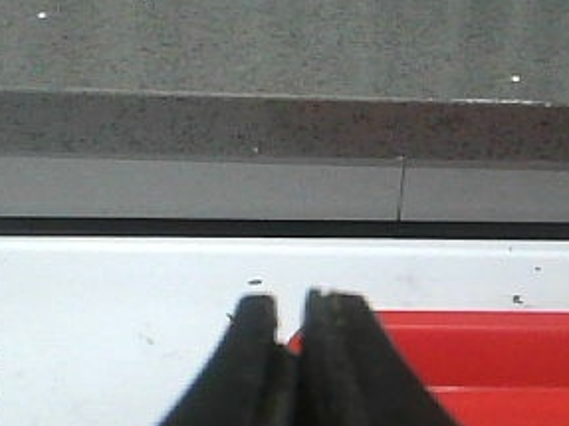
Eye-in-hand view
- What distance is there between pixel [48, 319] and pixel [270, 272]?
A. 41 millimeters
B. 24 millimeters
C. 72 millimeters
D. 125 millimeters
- D. 125 millimeters
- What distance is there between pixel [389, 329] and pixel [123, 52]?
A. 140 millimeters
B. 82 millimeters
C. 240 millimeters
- C. 240 millimeters
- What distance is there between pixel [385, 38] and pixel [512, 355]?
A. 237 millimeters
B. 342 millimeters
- A. 237 millimeters
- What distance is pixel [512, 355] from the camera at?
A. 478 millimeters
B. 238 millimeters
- A. 478 millimeters
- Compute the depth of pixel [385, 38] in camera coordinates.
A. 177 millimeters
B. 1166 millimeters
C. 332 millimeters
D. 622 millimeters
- D. 622 millimeters
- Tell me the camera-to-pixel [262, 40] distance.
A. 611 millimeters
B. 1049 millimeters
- A. 611 millimeters
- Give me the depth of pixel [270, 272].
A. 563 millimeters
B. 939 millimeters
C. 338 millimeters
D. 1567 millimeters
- A. 563 millimeters
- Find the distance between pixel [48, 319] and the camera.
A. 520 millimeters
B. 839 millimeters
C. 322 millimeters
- A. 520 millimeters
